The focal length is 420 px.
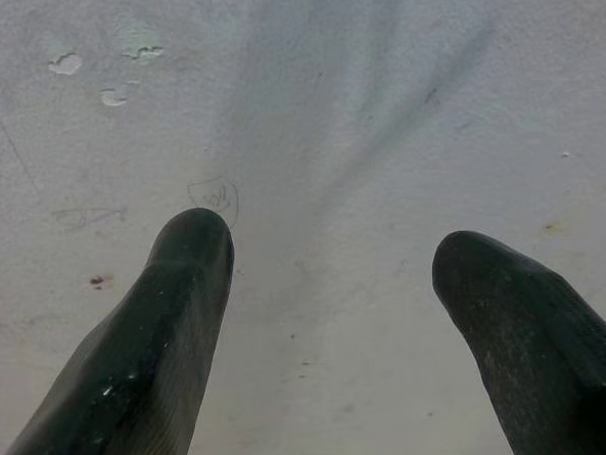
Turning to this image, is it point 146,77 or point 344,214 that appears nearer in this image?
point 146,77

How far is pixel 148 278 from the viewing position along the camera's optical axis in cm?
7.3

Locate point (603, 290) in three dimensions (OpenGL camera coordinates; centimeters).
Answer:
(25.4, -5.4, -34.5)

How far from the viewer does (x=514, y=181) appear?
277 millimetres

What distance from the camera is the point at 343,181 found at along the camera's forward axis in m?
0.267

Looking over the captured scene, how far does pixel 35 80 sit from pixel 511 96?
0.861 feet

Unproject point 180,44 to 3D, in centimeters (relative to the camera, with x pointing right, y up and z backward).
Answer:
(-6.2, 9.3, -21.3)

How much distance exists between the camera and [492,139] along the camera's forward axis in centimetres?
25.8

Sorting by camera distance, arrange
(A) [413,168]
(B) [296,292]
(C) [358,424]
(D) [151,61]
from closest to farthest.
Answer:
(D) [151,61], (A) [413,168], (B) [296,292], (C) [358,424]

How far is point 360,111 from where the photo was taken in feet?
0.792

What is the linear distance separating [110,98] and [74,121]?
0.025m

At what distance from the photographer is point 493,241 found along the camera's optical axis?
0.092 metres

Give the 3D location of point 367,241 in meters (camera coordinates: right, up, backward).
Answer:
(0.046, -0.010, -0.297)

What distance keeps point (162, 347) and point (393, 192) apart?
232mm

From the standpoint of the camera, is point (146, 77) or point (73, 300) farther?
point (73, 300)

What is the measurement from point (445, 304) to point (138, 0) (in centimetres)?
19.7

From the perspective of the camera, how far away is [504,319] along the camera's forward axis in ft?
0.246

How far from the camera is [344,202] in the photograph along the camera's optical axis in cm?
27.7

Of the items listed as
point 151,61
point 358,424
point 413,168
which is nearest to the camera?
point 151,61

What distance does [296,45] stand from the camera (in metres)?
0.218

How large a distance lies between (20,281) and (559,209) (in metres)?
0.382

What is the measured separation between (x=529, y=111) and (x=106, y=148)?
25.2 centimetres

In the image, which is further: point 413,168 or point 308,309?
point 308,309
